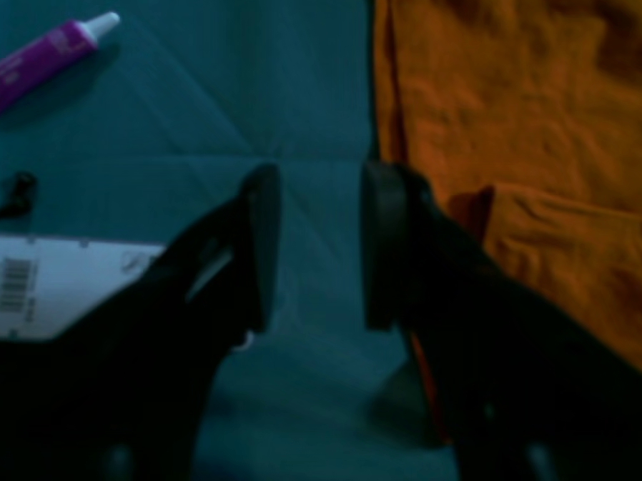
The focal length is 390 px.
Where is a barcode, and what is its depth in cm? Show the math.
Pixel: (16, 267)
Edges: (11, 311), (18, 260)
Size in the image = √((18 - 11)² + (311 - 260)²) = 51 px
Real size ≈ 2.3 cm
Depth = focal length · real size / size in the image = 390 · 2.3 / 51 = 17.6 cm
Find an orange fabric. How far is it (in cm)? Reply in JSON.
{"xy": [578, 81], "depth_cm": 21.5}
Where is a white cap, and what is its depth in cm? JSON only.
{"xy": [99, 26], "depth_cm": 19.4}
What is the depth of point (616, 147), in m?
0.213
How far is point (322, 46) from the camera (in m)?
0.211
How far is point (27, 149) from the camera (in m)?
0.194
